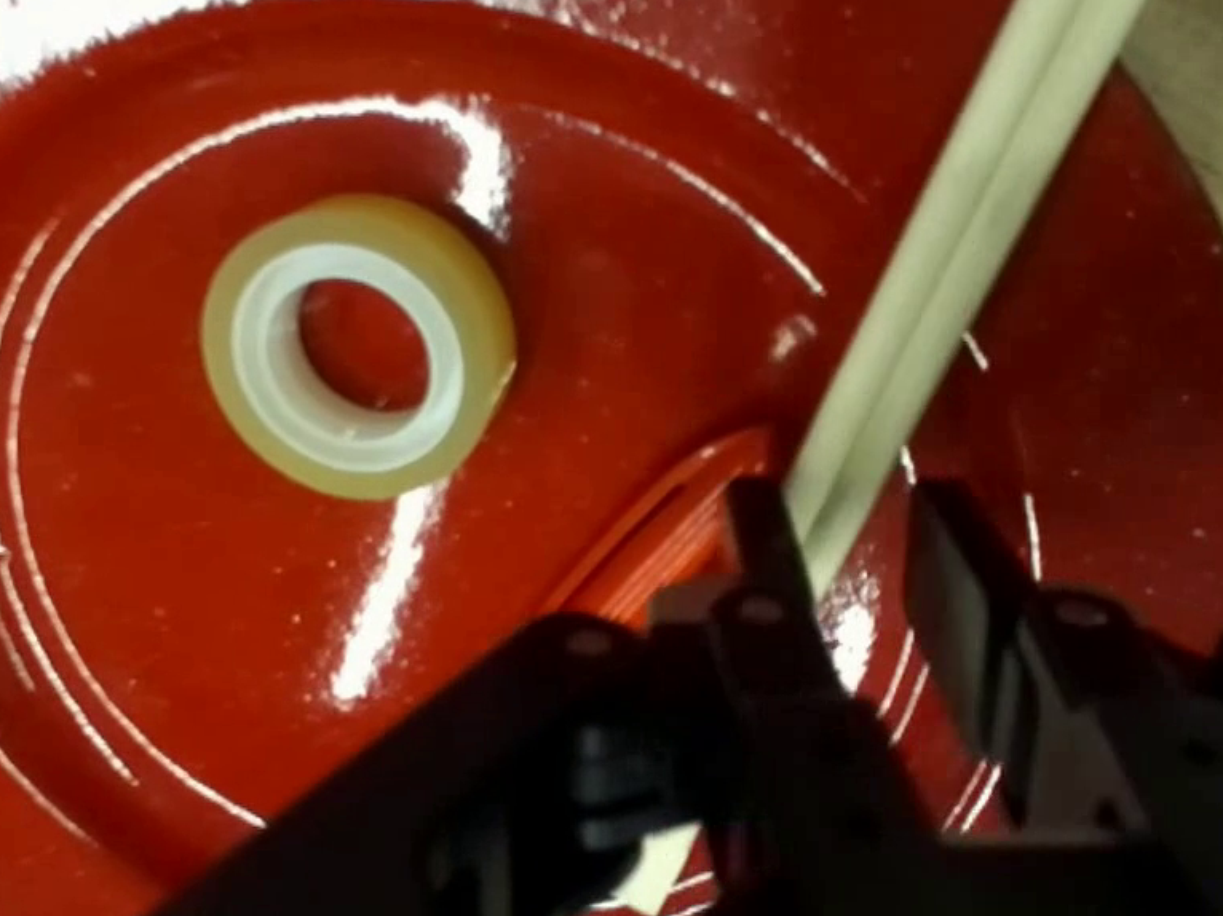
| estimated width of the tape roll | 4.9 cm |
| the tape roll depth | 18.1 cm |
